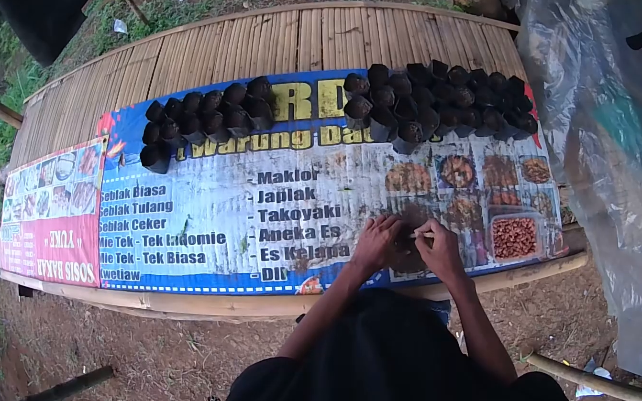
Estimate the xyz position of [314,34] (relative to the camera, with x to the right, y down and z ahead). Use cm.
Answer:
(-4.0, -49.2, 77.7)

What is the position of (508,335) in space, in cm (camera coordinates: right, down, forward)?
(104.6, 79.4, 130.4)

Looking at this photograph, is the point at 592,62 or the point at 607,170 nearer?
the point at 592,62

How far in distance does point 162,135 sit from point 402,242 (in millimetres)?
662

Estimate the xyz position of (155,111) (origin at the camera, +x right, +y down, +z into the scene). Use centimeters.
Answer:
(-46.8, -23.8, 69.2)

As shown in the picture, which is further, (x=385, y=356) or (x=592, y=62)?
(x=592, y=62)

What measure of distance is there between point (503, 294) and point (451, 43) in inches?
52.46

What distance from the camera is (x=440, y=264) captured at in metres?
0.481

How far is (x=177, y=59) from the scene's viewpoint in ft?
2.629

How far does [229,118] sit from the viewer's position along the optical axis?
675 millimetres

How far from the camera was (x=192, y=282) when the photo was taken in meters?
0.664

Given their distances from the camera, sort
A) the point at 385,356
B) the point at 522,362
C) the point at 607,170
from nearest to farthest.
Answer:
1. the point at 385,356
2. the point at 607,170
3. the point at 522,362

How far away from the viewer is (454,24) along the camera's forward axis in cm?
77.5

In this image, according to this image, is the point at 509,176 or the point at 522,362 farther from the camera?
the point at 522,362

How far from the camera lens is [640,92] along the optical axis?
1.794ft

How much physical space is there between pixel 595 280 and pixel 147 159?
8.189ft

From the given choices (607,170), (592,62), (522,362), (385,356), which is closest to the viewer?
(385,356)

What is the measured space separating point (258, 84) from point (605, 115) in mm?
1144

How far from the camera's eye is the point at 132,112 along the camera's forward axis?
0.774 metres

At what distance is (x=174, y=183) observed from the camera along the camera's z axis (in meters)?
0.719

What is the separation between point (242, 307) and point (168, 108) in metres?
0.541

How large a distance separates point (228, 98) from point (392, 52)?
1.540 feet

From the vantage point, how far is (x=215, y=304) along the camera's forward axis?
654 millimetres
